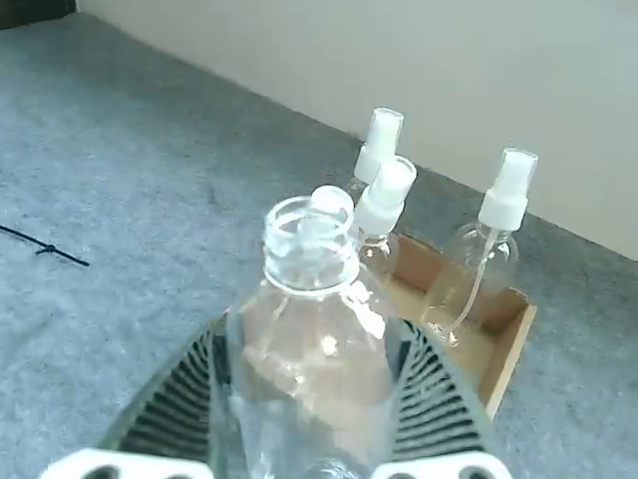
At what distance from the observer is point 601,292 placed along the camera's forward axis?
38.3cm

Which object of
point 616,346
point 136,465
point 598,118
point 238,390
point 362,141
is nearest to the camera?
point 136,465

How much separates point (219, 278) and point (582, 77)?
13.13 inches

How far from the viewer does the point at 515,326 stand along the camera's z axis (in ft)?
0.97

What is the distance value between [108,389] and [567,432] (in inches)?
10.97

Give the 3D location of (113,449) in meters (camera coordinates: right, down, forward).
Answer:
(-0.036, 0.035, 0.075)

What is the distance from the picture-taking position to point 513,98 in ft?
1.33

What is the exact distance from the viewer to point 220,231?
366 mm

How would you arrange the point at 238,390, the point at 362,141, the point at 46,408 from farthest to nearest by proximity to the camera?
the point at 362,141 > the point at 46,408 > the point at 238,390

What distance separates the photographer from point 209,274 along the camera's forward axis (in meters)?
0.33

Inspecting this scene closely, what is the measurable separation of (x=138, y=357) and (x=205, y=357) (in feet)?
0.65

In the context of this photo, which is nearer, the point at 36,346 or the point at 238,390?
the point at 238,390

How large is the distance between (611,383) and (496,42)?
286 mm

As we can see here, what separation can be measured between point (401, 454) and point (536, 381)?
26.5cm

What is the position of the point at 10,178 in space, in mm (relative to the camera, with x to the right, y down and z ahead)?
(-266, -51, 373)

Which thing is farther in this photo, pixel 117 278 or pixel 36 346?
pixel 117 278

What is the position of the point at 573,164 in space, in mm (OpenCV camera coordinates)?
(220, -69, 409)

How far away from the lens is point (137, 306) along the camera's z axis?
0.987 ft

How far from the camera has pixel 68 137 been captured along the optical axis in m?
0.43

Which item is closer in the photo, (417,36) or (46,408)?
(46,408)

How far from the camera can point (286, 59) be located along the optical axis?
50.6 cm

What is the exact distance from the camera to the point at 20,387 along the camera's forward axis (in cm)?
25.0

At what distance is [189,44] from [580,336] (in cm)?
53.6
